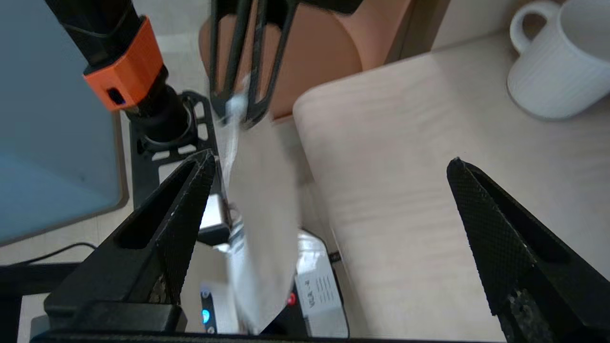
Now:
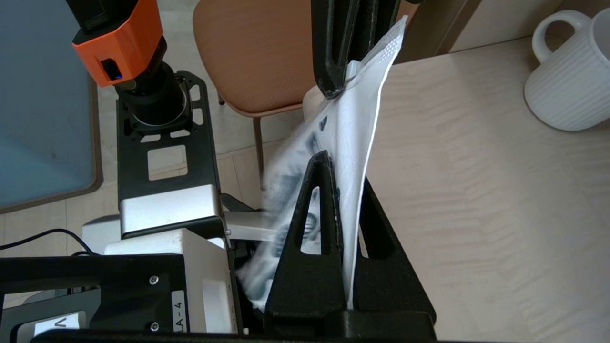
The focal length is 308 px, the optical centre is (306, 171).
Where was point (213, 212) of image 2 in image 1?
[220, 221]
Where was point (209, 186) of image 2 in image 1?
[215, 197]
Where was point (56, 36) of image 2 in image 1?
[80, 67]
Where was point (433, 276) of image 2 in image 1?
[419, 268]
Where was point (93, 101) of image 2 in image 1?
[115, 123]
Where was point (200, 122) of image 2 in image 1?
[205, 136]
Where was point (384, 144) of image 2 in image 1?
[368, 145]
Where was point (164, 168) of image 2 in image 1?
hidden
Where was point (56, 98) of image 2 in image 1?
[82, 124]
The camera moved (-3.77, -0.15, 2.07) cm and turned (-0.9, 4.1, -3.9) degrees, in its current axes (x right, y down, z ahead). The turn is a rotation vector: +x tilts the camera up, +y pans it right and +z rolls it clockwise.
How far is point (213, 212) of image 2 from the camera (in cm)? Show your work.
Match in image 1: (220, 221)
Lens distortion: small
Corrected for the turn = (220, 221) rotated by (0.9, -4.1, 3.9) degrees = (193, 210)
Parallax in x = 193 - 213 = -20 px
Pixels from centre = 193 - 306 = -113 px
Depth = (focal length * move right - pixels from centre * move ahead) / parallax = (308 * (-3.77) - (-113) * 2.07) / (-20) = (-1161.16 - (-233.91)) / (-20) = -927.25 / (-20) = 46.4 cm
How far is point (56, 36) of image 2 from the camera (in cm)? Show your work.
Match in image 1: (80, 67)
Lens distortion: small
Corrected for the turn = (80, 67) rotated by (0.9, -4.1, 3.9) degrees = (51, 38)
Parallax in x = 51 - 56 = -5 px, too small to triangulate
Depth: about 104.8 cm
